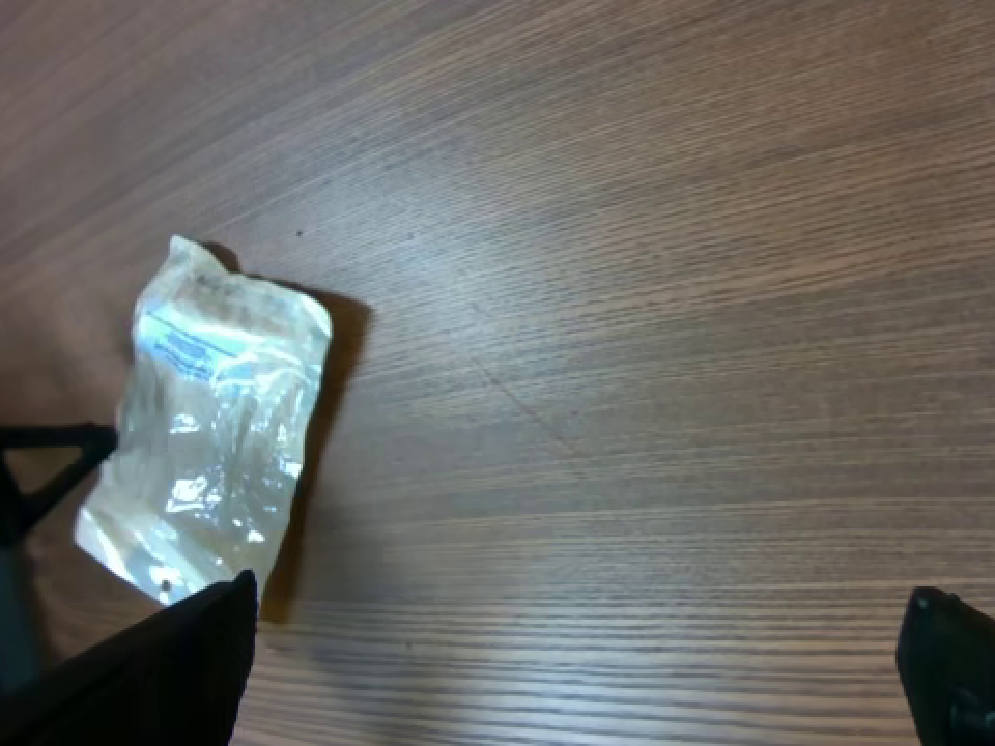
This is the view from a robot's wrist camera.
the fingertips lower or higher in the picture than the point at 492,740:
higher
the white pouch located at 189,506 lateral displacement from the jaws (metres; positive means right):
-0.229
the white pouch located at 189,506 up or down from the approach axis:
down
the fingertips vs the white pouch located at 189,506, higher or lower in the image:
lower
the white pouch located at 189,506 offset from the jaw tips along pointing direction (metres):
0.250
